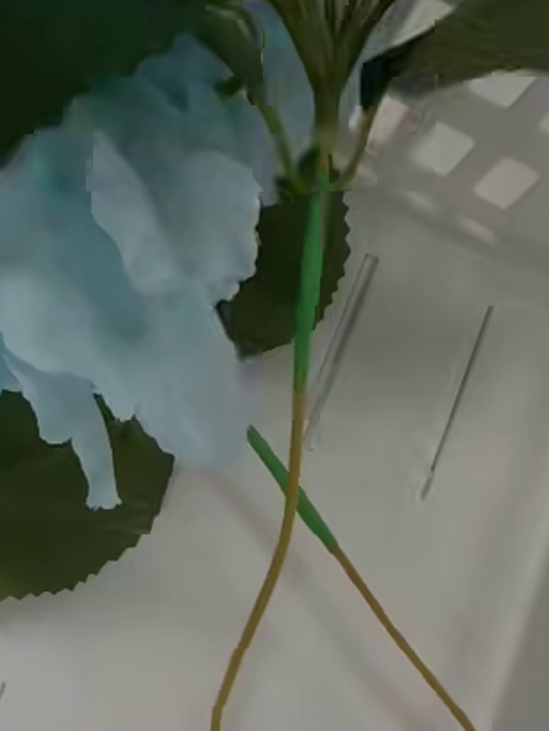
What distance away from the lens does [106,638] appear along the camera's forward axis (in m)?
0.217

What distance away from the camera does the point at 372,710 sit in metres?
0.228

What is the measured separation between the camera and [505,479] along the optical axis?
0.824ft

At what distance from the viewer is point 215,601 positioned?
8.87 inches

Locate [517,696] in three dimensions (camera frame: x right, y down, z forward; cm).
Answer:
(8.4, 11.4, 23.0)

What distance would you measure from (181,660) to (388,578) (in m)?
0.075

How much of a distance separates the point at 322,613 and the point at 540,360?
0.407ft

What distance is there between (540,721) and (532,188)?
0.580 ft

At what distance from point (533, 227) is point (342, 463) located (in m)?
0.109

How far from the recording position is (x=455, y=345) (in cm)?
25.7

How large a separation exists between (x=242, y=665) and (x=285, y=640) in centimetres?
1.6

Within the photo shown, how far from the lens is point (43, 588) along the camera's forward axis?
0.215 metres

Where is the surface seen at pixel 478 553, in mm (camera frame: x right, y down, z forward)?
(73, 67, 244)

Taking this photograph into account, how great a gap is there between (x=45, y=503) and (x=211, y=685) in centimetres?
8.0

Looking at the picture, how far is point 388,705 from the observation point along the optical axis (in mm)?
229

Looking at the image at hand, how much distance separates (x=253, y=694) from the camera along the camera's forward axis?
0.222 metres

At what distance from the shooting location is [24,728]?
20.7cm

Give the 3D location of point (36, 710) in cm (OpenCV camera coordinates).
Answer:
(-7.3, 10.7, 20.9)
